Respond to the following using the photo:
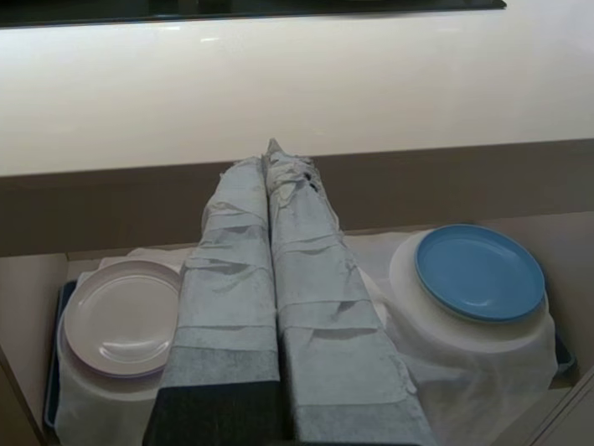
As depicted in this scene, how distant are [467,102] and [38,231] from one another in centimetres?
40.2

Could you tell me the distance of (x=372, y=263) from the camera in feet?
3.027

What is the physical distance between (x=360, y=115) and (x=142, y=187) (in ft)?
0.670

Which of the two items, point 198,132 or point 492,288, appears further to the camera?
point 492,288

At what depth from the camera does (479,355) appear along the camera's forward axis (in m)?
0.835

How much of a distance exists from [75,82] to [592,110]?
0.483m

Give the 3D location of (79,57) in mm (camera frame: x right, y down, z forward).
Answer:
(-224, -171, 526)

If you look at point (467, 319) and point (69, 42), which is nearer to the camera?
point (69, 42)

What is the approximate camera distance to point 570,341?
35.19 inches

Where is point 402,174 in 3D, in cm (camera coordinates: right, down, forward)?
(8.8, -4.1, 47.6)

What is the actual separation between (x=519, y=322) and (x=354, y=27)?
20.50 inches

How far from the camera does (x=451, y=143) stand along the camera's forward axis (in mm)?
469

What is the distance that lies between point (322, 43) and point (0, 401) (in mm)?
547

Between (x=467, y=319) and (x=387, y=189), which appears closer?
(x=387, y=189)

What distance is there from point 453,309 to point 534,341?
0.122 meters

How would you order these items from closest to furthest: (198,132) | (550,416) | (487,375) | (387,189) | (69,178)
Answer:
1. (69,178)
2. (198,132)
3. (387,189)
4. (487,375)
5. (550,416)

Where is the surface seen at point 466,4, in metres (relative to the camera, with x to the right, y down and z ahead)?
(0.207, -0.271, 0.691)

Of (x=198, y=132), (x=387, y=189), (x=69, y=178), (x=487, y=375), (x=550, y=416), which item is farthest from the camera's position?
(x=550, y=416)

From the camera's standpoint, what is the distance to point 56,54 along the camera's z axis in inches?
20.78

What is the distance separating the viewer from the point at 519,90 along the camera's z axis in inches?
21.55

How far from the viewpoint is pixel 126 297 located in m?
0.803

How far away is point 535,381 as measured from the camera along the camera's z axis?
87.1 cm

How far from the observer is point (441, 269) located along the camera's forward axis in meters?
0.915
